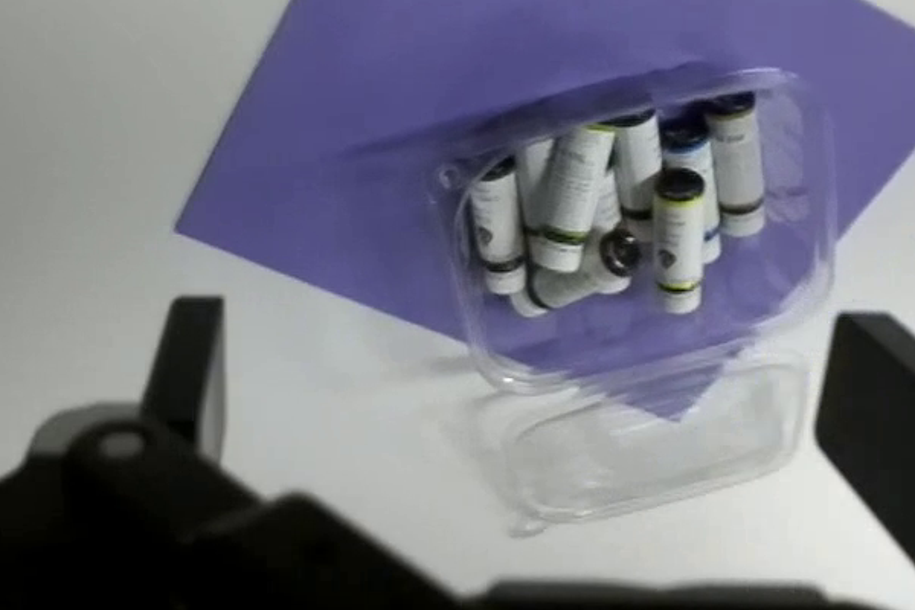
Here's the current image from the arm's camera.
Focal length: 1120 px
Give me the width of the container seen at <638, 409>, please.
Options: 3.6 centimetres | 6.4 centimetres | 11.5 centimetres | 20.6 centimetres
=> 20.6 centimetres
